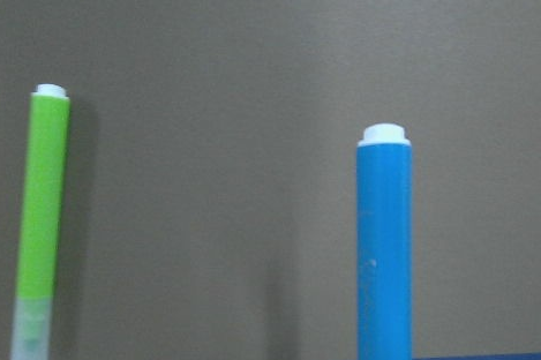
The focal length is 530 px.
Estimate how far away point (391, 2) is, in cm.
26.3
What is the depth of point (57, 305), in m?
0.256
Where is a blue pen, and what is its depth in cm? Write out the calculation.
Position in the image: (385, 151)
Edge pixels: (358, 306), (410, 306)
Apparent span = 410 - 358 = 52 px
True span ≈ 1.3 cm
Depth = focal length * true span / apparent span = 530 * 1.3 / 52 = 13.2 cm
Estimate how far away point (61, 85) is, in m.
0.253
